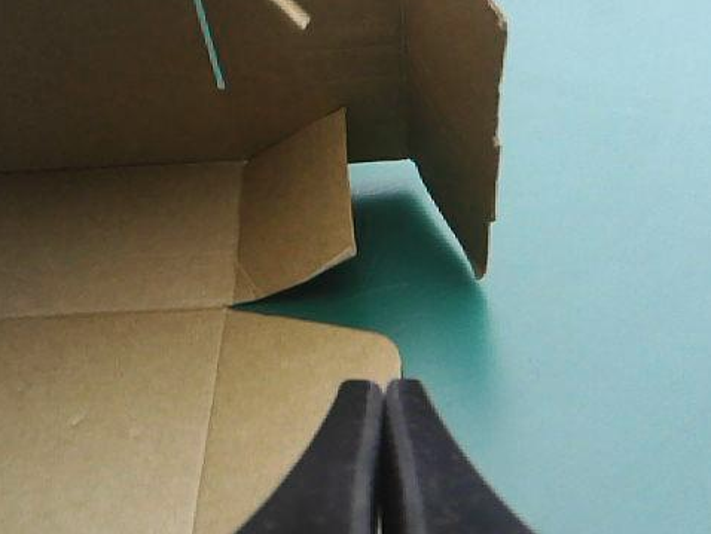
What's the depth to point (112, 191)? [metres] The camera is 0.441 m from point (112, 191).
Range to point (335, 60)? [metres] Close to 0.371 m.
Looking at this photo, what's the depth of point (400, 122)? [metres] Close to 0.411 m.
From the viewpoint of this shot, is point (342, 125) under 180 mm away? No.
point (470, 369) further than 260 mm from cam Yes.
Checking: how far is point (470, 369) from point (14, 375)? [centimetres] The distance is about 22.9 cm.
